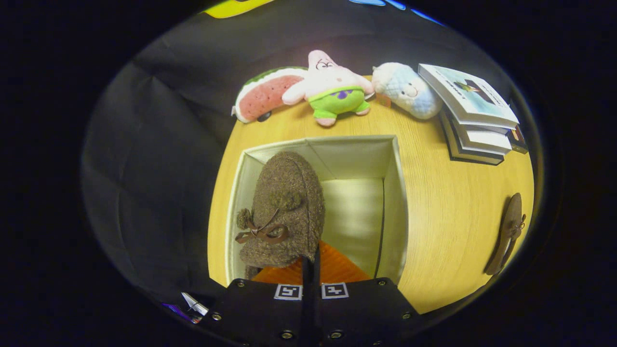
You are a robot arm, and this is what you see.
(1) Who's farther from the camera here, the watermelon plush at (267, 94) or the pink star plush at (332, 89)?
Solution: The watermelon plush
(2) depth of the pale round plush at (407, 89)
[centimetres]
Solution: 22.9 centimetres
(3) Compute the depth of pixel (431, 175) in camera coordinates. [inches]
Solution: 9.9 inches
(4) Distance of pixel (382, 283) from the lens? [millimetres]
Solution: 62 millimetres
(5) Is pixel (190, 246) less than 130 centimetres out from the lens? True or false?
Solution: True
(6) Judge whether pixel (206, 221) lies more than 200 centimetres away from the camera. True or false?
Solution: False
